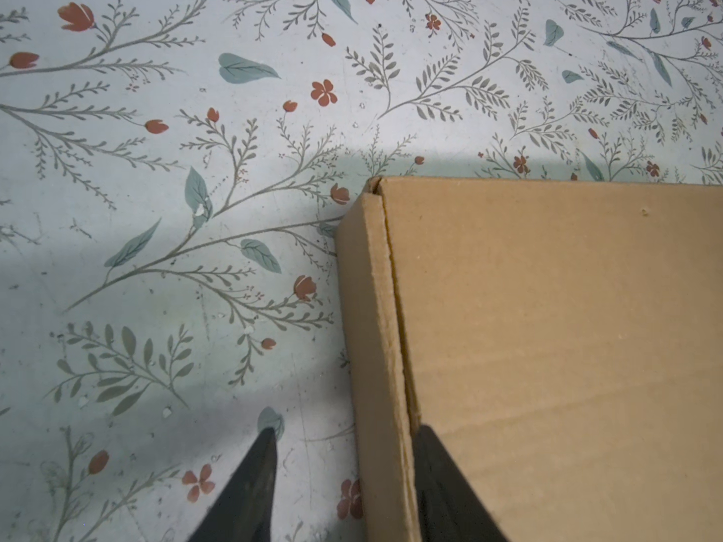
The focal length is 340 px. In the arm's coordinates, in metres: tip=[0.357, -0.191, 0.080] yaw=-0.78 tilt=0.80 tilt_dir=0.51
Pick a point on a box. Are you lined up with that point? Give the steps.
Box: pixel (591, 344)
Spot straight below the gripper: (302, 416)
Error right in the image ≈ 0.118 m
Error up in the image ≈ 0.029 m
Image right, in the arm's axes = (cos(yaw), sin(yaw)) = (cos(-0.78), sin(-0.78)) = (0.711, -0.703)
Image up, in the arm's axes = (-sin(yaw), cos(yaw)) = (0.703, 0.711)
Move = error right × image right + error up × image up = 0.118 × (0.711, -0.703) + 0.029 × (0.703, 0.711) = (0.104, -0.062) m
Target = tip + move = (0.357, -0.191) + (0.104, -0.062) = (0.461, -0.253) m
Length of the move = √(0.104² + (-0.062)²) = 0.121 m
Lined up (within 0.02 m)? 0.121 ≥ 0.02, so no
